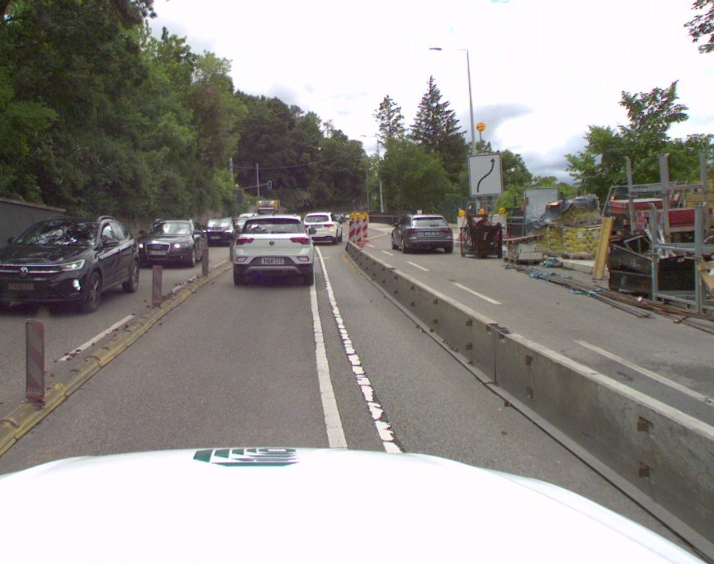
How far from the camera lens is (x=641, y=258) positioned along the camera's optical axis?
12.2 m

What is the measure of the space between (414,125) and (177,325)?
7555 centimetres

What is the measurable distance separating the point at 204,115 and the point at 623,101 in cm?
3417

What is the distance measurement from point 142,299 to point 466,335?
6.39m

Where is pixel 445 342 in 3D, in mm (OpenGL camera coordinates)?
(923, -671, -7755)

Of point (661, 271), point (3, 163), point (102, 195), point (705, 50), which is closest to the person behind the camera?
point (661, 271)

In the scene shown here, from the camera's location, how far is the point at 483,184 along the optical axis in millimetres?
25587

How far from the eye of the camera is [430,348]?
7.48 m

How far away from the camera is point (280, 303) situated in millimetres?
11089

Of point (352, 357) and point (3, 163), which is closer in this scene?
point (352, 357)

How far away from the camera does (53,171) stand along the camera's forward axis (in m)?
19.1

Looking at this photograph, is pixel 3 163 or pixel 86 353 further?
pixel 3 163

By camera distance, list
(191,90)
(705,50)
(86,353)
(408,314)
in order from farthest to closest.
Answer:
(191,90) > (705,50) > (408,314) > (86,353)

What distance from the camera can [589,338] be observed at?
27.2 feet

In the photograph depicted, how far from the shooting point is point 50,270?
9.02 metres

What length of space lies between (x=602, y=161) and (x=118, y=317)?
1946 centimetres

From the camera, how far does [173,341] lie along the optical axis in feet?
24.3

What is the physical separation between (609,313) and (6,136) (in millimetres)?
14535

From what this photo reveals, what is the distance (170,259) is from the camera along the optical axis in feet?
57.9

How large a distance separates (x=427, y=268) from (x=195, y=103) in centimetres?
3266

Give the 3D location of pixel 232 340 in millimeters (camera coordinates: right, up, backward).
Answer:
(-1586, -705, -7659)

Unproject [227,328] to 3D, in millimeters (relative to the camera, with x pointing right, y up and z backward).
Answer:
(-1844, -625, -8531)

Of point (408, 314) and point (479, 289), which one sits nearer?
point (408, 314)
